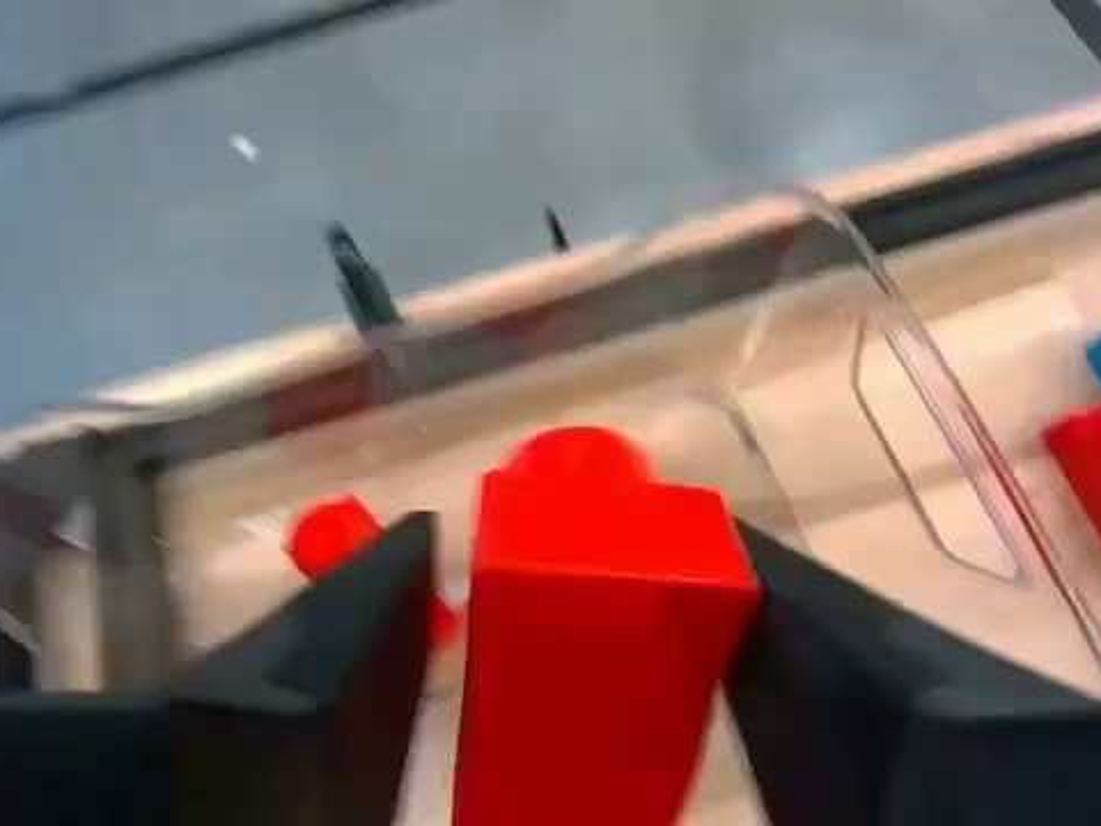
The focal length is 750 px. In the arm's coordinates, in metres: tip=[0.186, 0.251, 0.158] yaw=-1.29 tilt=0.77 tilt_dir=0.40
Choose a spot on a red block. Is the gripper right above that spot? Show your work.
Red block: at (595, 620)
Going straight down, the gripper lands at: (573, 548)
Error right in the image ≈ 0.003 m
Error up in the image ≈ -0.014 m
Image right, in the arm's axes = (cos(yaw), sin(yaw)) = (cos(-1.29), sin(-1.29)) = (0.277, -0.961)
Image up, in the arm's axes = (-sin(yaw), cos(yaw)) = (0.961, 0.277)
Move = error right * image right + error up * image up = 0.003 * (0.277, -0.961) + (-0.014) * (0.961, 0.277) = (-0.013, -0.007) m
Goal = tip + move = (0.186, 0.251) + (-0.013, -0.007) = (0.173, 0.244) m
Distance to move = sqrt((-0.013)^2 + (-0.007)^2) = 0.015 m
Lined up (within 0.02 m)? 0.015 < 0.02, so yes
